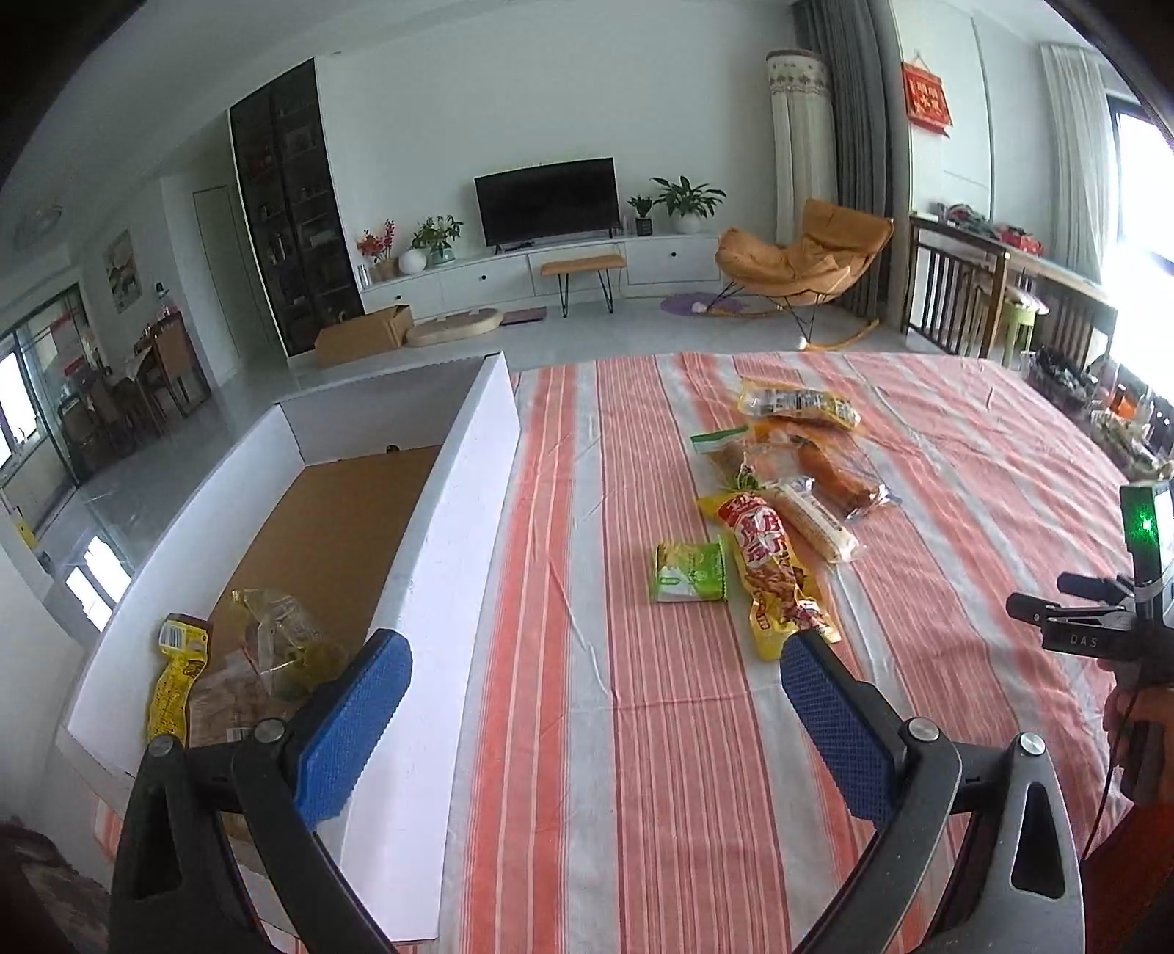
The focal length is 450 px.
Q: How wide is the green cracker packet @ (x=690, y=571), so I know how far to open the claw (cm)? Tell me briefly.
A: Maybe 5.0 cm.
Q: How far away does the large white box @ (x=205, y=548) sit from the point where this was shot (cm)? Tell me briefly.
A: The large white box @ (x=205, y=548) sits about 33.5 cm away.
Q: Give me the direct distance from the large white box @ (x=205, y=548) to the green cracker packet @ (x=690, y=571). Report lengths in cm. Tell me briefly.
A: About 46.4 cm, straight-line.
